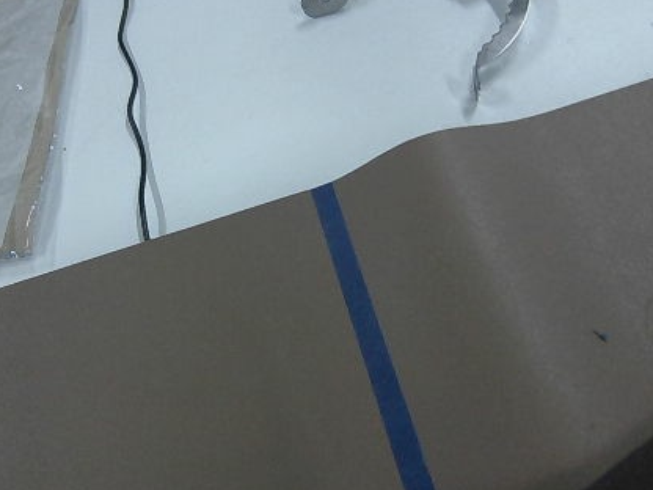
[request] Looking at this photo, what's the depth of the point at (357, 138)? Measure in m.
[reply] About 0.467 m.
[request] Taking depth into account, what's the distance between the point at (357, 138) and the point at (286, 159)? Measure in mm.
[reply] About 47 mm.
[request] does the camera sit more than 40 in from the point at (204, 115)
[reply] Nope.
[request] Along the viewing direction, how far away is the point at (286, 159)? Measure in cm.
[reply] About 46.8 cm.
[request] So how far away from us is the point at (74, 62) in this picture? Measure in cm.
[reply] About 55.5 cm.
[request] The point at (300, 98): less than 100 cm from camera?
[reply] Yep.
